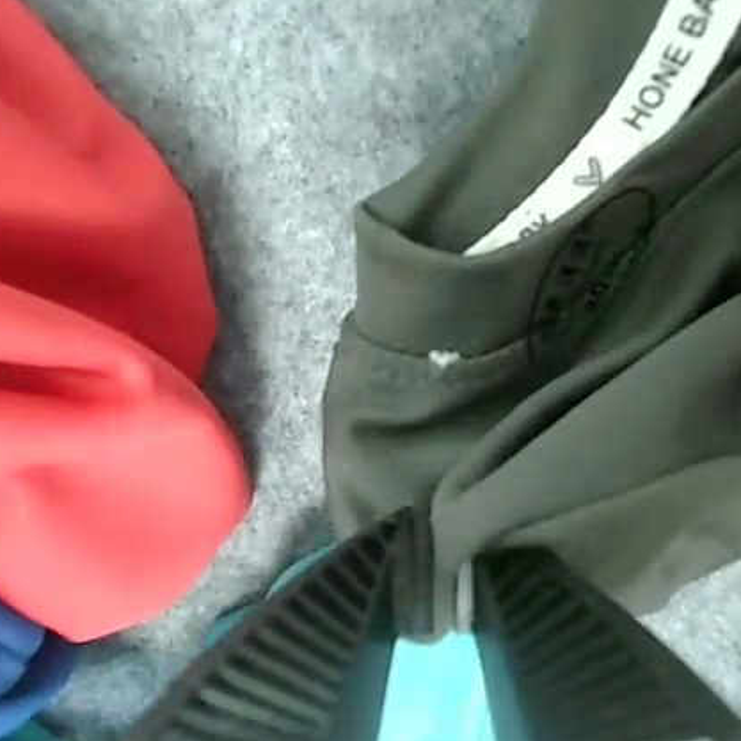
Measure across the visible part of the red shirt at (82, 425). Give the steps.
True size ≈ 10.3 cm
Endpoints: (82, 75), (82, 640)
Size in the image = 640 - 75 = 565 px
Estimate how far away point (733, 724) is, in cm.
8.2
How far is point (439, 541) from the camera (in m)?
0.13
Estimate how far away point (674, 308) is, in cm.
15.0
